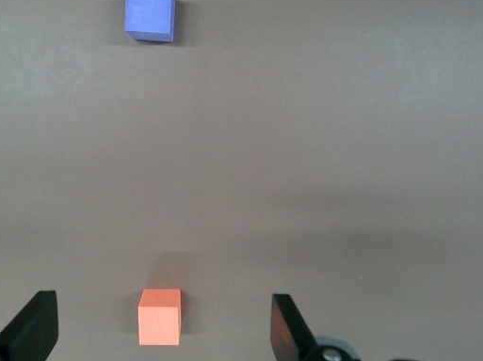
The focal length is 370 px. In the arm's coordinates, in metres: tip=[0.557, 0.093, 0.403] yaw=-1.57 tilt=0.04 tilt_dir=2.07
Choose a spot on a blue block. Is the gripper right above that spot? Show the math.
Blue block: at (150, 2)
Spot straight below the gripper: (190, 171)
Error right in the picture ~ -0.049 m
Error up in the picture ~ 0.233 m
Picture right, in the arm's axes = (cos(yaw), sin(yaw)) = (cos(-1.57), sin(-1.57)) = (0.001, -1.000)
Picture up, in the arm's axes = (-sin(yaw), cos(yaw)) = (1.000, 0.001)
Move = error right * picture right + error up * picture up = -0.049 * (0.001, -1.000) + 0.233 * (1.000, 0.001) = (0.233, 0.049) m
Target = tip + move = (0.557, 0.093) + (0.233, 0.049) = (0.790, 0.142) m
Length of the move = sqrt(0.233**2 + 0.049**2) = 0.238 m
Lined up (within 0.02 m)? 0.238 >= 0.02, so no
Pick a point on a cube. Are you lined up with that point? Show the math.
Cube: at (158, 311)
Spot straight below the gripper: (190, 171)
Error right in the picture ~ -0.049 m
Error up in the picture ~ -0.206 m
Picture right, in the arm's axes = (cos(yaw), sin(yaw)) = (cos(-1.57), sin(-1.57)) = (0.001, -1.000)
Picture up, in the arm's axes = (-sin(yaw), cos(yaw)) = (1.000, 0.001)
Move = error right * picture right + error up * picture up = -0.049 * (0.001, -1.000) + (-0.206) * (1.000, 0.001) = (-0.206, 0.049) m
Target = tip + move = (0.557, 0.093) + (-0.206, 0.049) = (0.351, 0.142) m
Length of the move = sqrt((-0.206)**2 + 0.049**2) = 0.212 m
Lined up (within 0.02 m)? 0.212 >= 0.02, so no
